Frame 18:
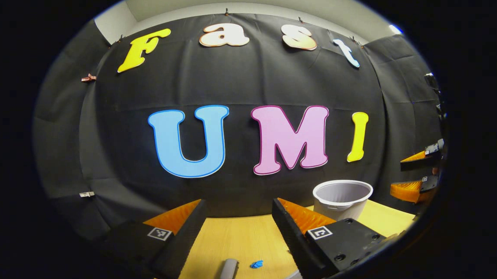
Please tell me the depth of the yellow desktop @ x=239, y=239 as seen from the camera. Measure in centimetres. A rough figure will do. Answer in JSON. {"estimate_cm": 46}
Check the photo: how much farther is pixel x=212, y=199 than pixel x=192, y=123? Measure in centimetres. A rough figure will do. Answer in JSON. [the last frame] {"estimate_cm": 8}
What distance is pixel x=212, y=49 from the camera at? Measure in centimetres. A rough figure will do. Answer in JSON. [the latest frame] {"estimate_cm": 49}
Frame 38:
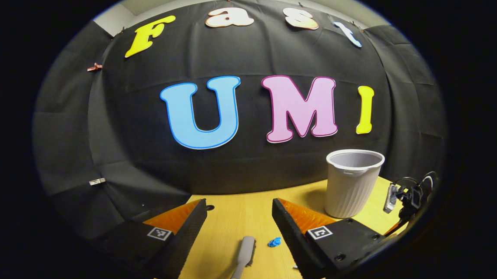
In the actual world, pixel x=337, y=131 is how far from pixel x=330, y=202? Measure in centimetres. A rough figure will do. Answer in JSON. {"estimate_cm": 36}
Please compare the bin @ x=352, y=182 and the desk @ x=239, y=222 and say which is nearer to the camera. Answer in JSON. {"estimate": "bin"}
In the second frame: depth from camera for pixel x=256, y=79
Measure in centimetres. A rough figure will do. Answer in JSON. {"estimate_cm": 49}
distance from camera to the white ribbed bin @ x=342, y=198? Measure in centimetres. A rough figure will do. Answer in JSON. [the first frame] {"estimate_cm": 43}
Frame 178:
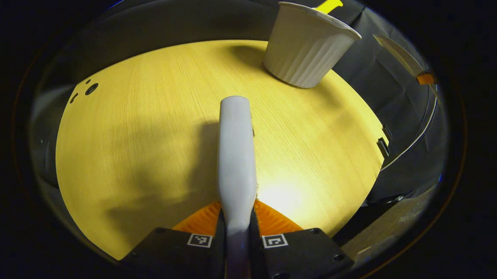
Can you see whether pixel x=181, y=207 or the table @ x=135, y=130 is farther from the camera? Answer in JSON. {"estimate": "table @ x=135, y=130"}
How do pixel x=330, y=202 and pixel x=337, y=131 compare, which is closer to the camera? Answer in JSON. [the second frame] {"estimate": "pixel x=330, y=202"}
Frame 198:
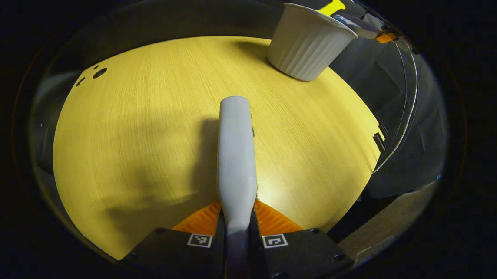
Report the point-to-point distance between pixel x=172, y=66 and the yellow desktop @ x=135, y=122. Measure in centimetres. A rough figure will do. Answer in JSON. {"estimate_cm": 19}
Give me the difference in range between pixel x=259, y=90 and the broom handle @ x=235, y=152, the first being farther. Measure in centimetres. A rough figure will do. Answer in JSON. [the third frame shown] {"estimate_cm": 14}
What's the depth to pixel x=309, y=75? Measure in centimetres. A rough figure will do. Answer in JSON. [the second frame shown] {"estimate_cm": 49}
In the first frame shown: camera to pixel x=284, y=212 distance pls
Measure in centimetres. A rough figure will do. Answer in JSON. {"estimate_cm": 10}
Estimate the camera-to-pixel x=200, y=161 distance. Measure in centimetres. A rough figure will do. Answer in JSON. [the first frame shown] {"estimate_cm": 48}
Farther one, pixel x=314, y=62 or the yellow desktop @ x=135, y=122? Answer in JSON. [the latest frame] {"estimate": "pixel x=314, y=62"}
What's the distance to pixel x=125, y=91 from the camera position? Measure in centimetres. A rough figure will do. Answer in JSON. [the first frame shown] {"estimate_cm": 42}
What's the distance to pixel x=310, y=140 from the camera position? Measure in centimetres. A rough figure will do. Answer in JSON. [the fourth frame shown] {"estimate_cm": 28}
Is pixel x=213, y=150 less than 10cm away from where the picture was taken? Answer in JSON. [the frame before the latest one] {"estimate": false}
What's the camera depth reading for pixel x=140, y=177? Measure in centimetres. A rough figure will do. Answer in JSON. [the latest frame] {"estimate_cm": 15}
